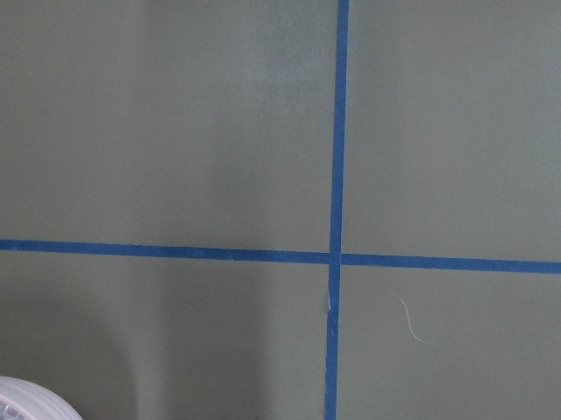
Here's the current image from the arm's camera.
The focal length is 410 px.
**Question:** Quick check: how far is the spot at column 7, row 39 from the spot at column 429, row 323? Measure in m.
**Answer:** 0.474 m

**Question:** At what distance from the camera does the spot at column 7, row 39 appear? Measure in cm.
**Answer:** 38.8 cm

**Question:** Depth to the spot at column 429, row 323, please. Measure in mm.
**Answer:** 351 mm

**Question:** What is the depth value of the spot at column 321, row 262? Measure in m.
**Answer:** 0.359 m

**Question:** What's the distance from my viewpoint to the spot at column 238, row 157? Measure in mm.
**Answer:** 370 mm

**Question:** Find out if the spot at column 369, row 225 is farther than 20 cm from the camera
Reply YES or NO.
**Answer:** YES

